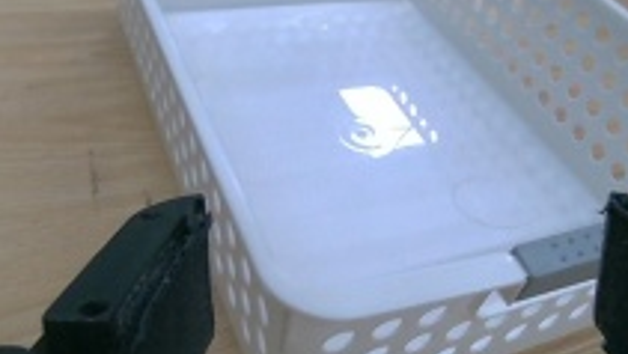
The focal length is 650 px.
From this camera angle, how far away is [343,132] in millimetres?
329

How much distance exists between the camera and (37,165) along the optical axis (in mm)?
285

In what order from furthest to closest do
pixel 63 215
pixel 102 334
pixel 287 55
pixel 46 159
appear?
pixel 287 55 > pixel 46 159 > pixel 63 215 > pixel 102 334

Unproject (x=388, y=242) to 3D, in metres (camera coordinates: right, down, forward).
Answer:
(0.032, 0.028, 0.276)

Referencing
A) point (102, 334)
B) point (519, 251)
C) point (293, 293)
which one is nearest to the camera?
point (102, 334)

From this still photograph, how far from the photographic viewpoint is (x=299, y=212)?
28.3cm

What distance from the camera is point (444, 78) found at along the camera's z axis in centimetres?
37.8

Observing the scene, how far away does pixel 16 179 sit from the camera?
27.8cm

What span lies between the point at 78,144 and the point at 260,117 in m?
0.087

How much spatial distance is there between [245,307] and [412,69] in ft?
0.740

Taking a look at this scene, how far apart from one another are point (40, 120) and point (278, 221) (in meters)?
0.125

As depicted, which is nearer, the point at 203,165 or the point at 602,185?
the point at 203,165

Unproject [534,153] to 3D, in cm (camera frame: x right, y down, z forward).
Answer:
(11.6, -1.2, 33.6)

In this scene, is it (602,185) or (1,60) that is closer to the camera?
(602,185)

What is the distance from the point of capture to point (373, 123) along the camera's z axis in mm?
338

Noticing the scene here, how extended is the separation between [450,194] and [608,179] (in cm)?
7.8

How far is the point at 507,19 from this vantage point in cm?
35.7

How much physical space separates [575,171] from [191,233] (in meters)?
0.278

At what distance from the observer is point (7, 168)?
0.926 ft

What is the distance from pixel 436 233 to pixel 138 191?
0.131m

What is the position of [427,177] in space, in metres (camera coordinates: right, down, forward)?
(0.055, 0.000, 0.311)

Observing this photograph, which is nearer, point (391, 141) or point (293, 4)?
point (391, 141)

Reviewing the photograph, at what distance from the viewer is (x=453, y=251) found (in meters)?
0.276
